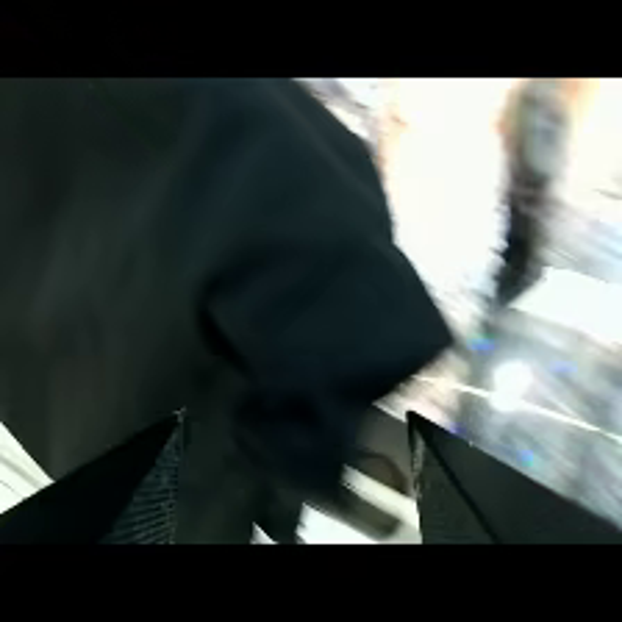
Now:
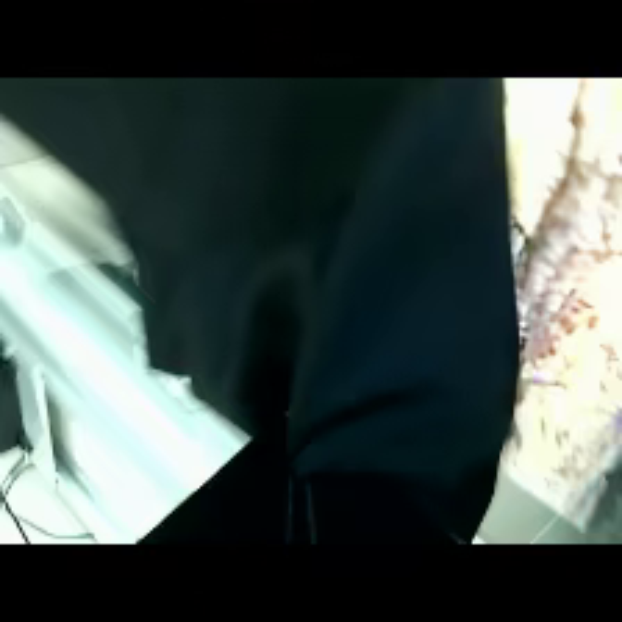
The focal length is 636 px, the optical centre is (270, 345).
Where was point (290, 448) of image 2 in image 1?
on the gripper
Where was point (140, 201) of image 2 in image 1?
out of view
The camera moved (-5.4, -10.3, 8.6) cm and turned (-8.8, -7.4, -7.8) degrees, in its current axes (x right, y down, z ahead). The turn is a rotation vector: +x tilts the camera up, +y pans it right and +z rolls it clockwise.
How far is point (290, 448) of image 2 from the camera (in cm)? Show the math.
Same point in image 1: it moves with the camera, so can't triangulate
Depth ≈ 14.2 cm
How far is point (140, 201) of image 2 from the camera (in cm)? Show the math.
Same point in image 1: out of view, so can't triangulate
Depth ≈ 30.3 cm
